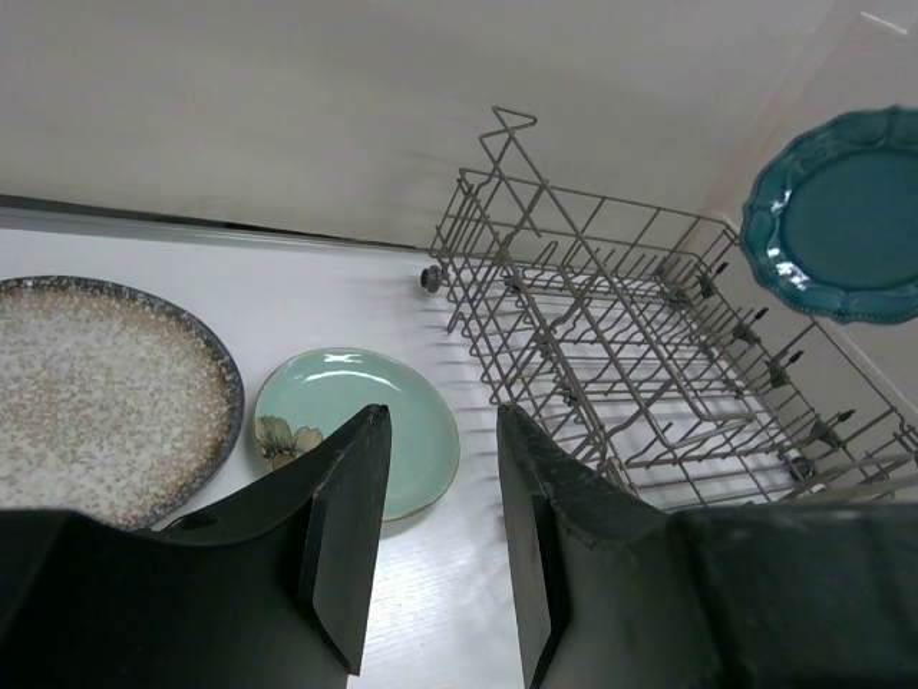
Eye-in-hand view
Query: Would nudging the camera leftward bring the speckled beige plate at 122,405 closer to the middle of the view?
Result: Yes
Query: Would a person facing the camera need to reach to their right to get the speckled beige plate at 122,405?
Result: Yes
